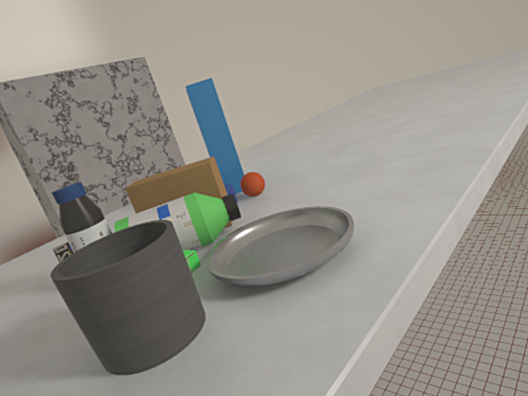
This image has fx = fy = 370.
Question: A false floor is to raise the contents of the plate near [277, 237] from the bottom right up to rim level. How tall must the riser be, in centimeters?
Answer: 1.3 cm.

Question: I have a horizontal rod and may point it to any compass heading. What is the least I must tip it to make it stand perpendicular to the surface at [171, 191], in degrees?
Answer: 0°.

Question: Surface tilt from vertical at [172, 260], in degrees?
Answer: 1°.

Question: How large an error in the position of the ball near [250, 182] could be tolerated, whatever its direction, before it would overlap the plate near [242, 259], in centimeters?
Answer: 14.3 cm.

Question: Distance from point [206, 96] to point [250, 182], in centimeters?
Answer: 15.1 cm.

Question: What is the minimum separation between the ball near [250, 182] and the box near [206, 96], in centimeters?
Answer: 3.6 cm.

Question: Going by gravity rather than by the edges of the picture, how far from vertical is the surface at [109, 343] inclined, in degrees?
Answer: 3°.

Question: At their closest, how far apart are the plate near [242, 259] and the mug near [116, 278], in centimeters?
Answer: 2.0 cm.

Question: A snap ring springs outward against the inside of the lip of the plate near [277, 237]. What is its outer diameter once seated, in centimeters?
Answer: 12.7 cm.

